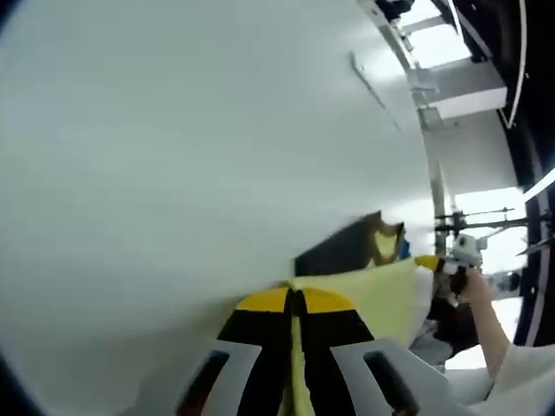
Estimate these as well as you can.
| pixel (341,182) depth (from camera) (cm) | 20 |
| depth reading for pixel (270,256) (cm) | 13 |
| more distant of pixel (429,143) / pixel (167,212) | pixel (429,143) |
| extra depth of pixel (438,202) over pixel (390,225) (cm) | 149 |
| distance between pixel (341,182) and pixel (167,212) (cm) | 16 |
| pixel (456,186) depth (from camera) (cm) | 345 |
